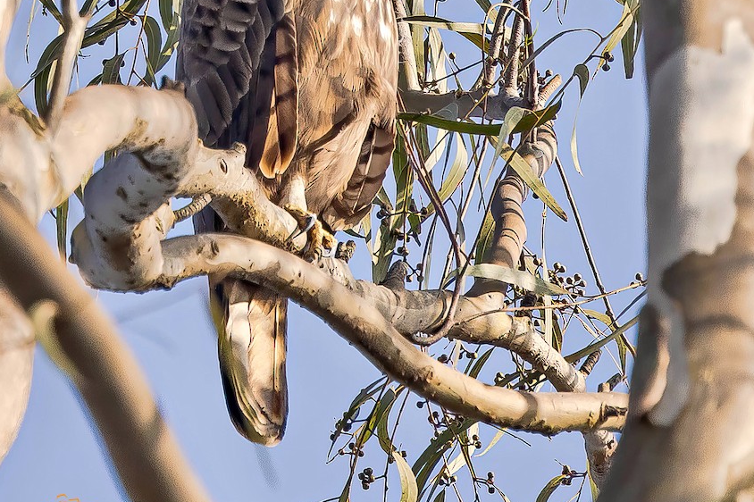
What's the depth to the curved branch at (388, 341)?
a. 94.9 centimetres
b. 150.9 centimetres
b.
